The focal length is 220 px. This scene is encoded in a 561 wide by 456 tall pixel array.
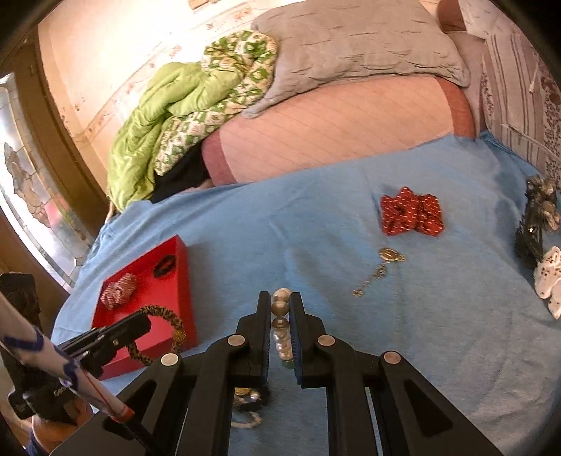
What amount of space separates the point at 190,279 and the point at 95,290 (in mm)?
357

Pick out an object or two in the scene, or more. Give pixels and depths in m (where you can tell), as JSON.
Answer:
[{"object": "red dotted scrunchie", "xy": [412, 215], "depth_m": 0.229}, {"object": "pearl bracelet", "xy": [281, 309]}, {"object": "white dotted scrunchie", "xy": [551, 277]}, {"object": "gold pendant chain", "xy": [380, 270]}]

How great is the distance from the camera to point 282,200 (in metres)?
0.422

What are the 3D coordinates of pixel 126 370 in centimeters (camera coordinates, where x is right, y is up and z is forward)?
(-22.9, -19.6, 22.2)

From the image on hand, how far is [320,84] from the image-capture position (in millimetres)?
430

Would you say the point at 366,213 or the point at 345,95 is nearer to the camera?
the point at 366,213

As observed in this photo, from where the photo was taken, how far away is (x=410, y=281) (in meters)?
0.205

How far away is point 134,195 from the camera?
2.089 ft

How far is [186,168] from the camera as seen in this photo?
0.639m

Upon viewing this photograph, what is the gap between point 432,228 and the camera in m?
0.220

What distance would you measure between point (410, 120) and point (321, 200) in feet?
1.114

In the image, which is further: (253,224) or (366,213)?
(253,224)

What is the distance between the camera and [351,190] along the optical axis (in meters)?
0.369

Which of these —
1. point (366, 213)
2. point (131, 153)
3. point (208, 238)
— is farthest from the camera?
point (131, 153)

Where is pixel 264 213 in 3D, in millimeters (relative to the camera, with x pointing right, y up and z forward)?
(-24, 55, 411)

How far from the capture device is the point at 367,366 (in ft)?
0.215

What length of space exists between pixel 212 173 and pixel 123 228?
39.3 centimetres
